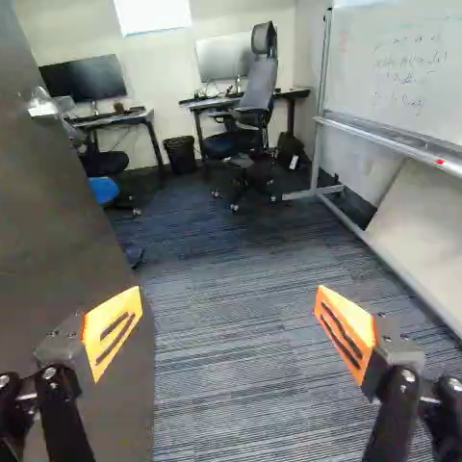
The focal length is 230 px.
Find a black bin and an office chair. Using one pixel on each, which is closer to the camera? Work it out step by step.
Black bin: pixel (181, 154), depth ≈ 279.5 cm
Office chair: pixel (260, 88), depth ≈ 172.8 cm
Depths: 172.8 < 279.5
Answer: office chair
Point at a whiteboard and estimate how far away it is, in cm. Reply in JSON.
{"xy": [437, 77], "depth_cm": 76.6}
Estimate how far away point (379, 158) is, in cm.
150.2
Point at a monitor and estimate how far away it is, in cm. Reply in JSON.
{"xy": [86, 77], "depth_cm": 227.7}
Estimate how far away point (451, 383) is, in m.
0.098
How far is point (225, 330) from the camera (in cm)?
109.5
